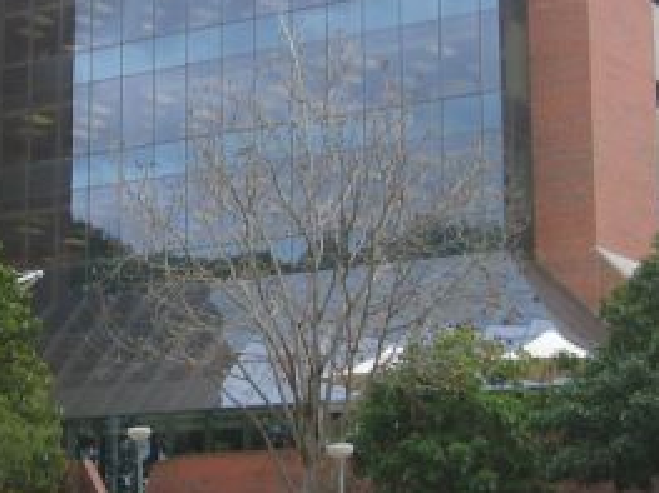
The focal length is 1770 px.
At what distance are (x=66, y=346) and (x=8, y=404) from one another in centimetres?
1223

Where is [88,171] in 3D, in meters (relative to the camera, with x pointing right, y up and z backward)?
(-7.22, 2.26, -52.80)

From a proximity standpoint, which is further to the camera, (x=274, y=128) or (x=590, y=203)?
(x=590, y=203)

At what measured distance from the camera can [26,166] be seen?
54376 millimetres

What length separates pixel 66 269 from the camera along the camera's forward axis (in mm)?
52134

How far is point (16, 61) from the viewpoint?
5524cm

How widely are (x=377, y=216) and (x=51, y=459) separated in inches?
455

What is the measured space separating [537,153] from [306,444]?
67.7ft

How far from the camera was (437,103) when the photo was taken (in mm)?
45863

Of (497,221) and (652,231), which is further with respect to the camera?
(652,231)

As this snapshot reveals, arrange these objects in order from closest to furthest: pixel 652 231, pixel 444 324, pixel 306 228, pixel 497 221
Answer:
1. pixel 306 228
2. pixel 444 324
3. pixel 497 221
4. pixel 652 231

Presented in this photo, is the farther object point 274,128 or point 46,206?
point 46,206

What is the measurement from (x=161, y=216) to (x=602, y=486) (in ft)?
32.1

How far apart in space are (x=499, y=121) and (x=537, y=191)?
204 cm

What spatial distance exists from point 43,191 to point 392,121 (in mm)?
25808

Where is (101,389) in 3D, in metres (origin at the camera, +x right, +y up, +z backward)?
(-5.74, -3.60, -44.32)

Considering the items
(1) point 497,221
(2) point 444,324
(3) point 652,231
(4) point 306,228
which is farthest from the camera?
(3) point 652,231

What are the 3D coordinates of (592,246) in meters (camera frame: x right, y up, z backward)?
(6.44, 0.00, -44.17)

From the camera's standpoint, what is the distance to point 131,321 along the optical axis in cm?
4618

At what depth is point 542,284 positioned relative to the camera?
43757 millimetres

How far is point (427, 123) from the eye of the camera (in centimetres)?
4540

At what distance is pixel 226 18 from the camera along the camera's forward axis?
50.9 metres

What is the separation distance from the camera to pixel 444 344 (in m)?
31.4
